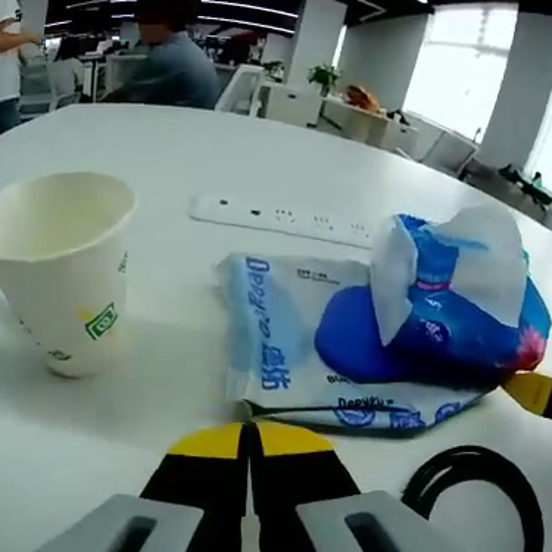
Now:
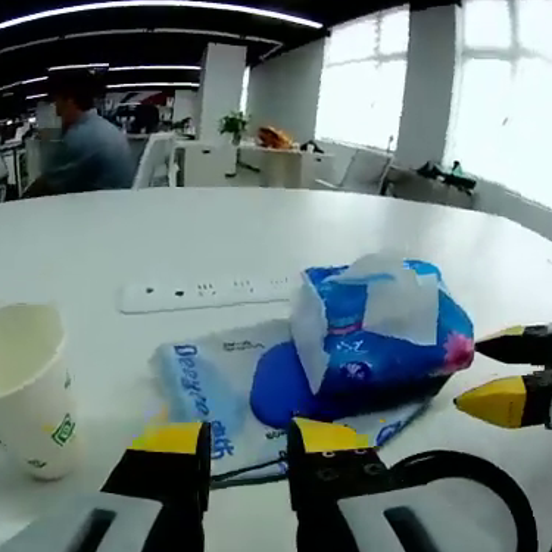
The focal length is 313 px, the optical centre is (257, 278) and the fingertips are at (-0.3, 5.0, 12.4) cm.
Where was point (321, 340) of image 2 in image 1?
[405, 288]
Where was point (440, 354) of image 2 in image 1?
[515, 344]
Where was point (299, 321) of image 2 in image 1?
[382, 266]
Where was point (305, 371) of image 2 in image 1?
[377, 321]
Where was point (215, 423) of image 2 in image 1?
[274, 350]
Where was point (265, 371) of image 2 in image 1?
[336, 311]
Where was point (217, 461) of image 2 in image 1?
[269, 392]
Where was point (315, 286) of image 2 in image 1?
[409, 231]
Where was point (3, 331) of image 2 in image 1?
[59, 196]
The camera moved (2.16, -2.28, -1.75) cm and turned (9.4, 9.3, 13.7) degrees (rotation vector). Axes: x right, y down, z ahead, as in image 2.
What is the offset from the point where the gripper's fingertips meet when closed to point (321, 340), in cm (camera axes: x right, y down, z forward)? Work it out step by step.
Same point in image 1: (405, 288)
Lens distortion: too large to triangulate
Estimated depth ≈ 19.3 cm
Right of the camera ≈ 4.1 cm
Down from the camera ≈ 3.9 cm
From the fingertips = (right, down, depth) − fingertips = (4.1, 3.9, 19.3) − (-0.3, 5.0, 12.4) = (4.4, -1.1, 6.9) cm
Between the fingers? no
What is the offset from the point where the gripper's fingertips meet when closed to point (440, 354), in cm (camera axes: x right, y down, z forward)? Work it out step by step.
Same point in image 1: (515, 344)
Lens distortion: too large to triangulate
Estimated depth ≈ 18.0 cm
Right of the camera ≈ 12.4 cm
Down from the camera ≈ 5.1 cm
From the fingertips = (right, down, depth) − fingertips = (12.4, 5.1, 18.0) − (-0.3, 5.0, 12.4) = (12.7, 0.1, 5.6) cm
Between the fingers? no
